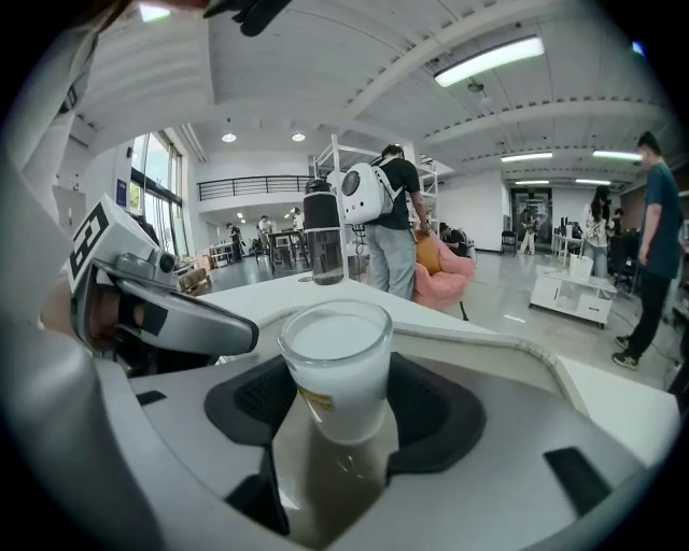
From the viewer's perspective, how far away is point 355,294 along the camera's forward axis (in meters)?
0.335

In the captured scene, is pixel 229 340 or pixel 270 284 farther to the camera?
pixel 270 284

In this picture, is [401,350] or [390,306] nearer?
[401,350]

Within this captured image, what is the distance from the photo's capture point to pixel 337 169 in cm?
162.9

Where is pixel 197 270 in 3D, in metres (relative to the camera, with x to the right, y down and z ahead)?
(-2.749, -0.047, 2.454)

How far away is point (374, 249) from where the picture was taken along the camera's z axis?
1.275m

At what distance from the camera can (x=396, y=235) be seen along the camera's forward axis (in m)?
1.084

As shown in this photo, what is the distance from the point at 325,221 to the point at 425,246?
146.8cm

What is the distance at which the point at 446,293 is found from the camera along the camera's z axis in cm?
116.9

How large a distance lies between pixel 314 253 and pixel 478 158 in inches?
229.53

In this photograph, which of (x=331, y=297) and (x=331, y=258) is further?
(x=331, y=258)

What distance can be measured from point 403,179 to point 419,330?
118.7cm

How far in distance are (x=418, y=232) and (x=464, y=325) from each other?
5.309 feet

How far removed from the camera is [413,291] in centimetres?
125.0

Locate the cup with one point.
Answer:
(334, 366)

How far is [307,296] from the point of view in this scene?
13.69 inches

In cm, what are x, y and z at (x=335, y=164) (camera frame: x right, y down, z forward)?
(-9.3, -121.6, 161.2)

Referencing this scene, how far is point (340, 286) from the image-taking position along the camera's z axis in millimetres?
394
